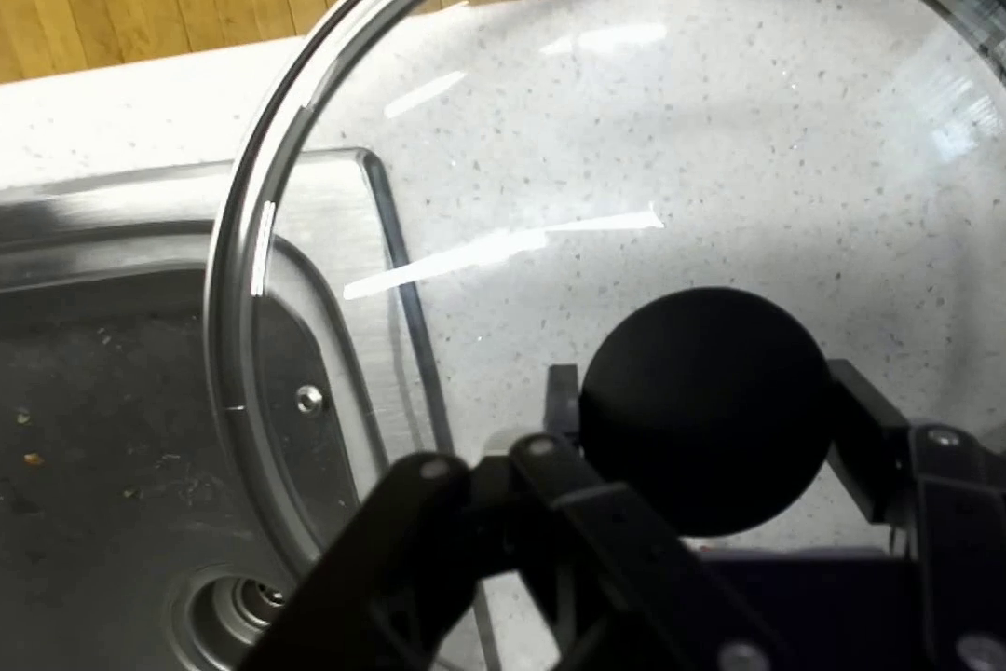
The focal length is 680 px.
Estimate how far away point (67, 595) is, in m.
0.496
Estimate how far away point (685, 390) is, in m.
0.150
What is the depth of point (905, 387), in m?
0.277
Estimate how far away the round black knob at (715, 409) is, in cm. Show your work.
Physical span ≈ 5.4 cm
Edge pixels: (611, 333), (811, 480)
Span in pixels = sqrt((811 - 611)^2 + (480 - 333)^2) = 248 px
Distance = focal length * physical span / span in pixels = 680 * 5.4 / 248 = 14.8 cm
